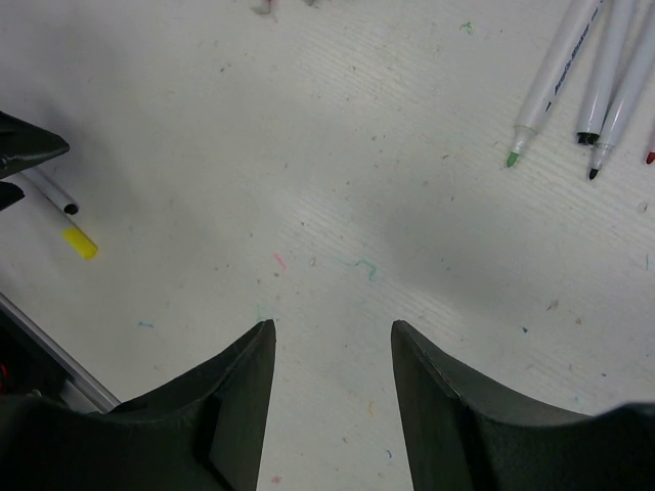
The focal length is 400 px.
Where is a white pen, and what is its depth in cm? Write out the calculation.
Position in the image: (574, 30)
Endpoints: (538, 74), (562, 86)
Size in the image = √((562 - 538)² + (86 - 74)²) = 27 px
True size ≈ 1.3 cm
Distance = focal length · true size / size in the image = 400 · 1.3 / 27 = 19.3 cm
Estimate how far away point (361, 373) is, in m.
0.265
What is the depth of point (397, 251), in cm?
24.6
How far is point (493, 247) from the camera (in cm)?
22.6
